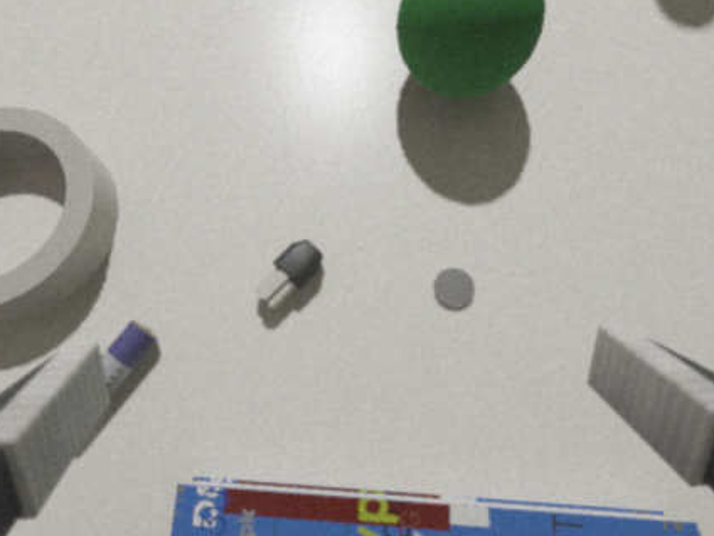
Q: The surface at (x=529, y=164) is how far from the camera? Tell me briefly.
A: I'd estimate 0.241 m.
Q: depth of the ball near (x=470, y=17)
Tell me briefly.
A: Maybe 0.193 m.
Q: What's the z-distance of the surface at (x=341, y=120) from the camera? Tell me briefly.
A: That's 0.246 m.
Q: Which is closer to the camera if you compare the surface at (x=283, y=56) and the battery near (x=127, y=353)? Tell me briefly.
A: It's the battery near (x=127, y=353).
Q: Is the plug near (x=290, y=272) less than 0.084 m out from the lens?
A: No.
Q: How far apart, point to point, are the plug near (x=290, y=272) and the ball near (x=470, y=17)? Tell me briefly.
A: Estimated: 0.130 m.
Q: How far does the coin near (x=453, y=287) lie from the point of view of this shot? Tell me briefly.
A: 0.220 m from the camera.
